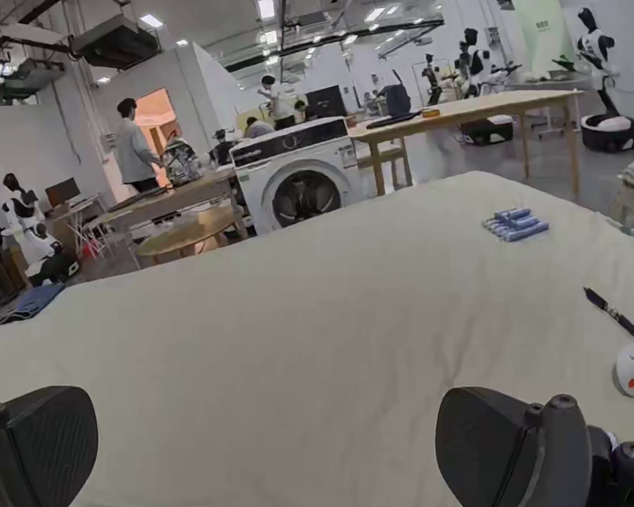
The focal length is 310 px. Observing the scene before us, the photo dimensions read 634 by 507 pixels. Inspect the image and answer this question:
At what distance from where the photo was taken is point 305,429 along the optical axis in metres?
0.369

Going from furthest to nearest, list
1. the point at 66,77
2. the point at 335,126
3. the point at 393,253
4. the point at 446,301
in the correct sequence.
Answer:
the point at 66,77 → the point at 335,126 → the point at 393,253 → the point at 446,301

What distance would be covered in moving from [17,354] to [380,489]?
1.004 meters

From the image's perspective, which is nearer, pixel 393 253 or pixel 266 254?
pixel 393 253

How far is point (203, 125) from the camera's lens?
5.797 metres

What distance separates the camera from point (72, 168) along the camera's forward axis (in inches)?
193.44

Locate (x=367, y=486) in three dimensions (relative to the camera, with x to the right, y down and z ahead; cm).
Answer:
(6.5, 25.2, 28.3)

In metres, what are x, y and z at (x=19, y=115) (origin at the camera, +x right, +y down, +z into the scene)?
(-5.384, -2.557, 3.585)

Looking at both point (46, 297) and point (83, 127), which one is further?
point (83, 127)

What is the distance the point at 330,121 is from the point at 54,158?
607.9 centimetres

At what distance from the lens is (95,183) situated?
5.110m

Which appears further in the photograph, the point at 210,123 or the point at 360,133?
the point at 210,123

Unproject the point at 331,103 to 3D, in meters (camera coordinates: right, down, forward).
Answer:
(0.470, -3.750, 7.371)

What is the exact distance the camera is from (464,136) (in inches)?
158.65

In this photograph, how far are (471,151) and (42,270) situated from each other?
5.657 meters

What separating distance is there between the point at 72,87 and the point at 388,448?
7.208 metres

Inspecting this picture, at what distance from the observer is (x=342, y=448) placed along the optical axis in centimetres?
33.6

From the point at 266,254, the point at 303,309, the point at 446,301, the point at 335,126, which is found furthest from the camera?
the point at 335,126

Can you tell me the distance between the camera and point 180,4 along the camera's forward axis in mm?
5906

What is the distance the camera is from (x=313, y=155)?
4.887ft

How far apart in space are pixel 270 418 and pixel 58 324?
82.3 cm

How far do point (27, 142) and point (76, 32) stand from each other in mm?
2540

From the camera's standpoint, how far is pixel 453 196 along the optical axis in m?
0.933
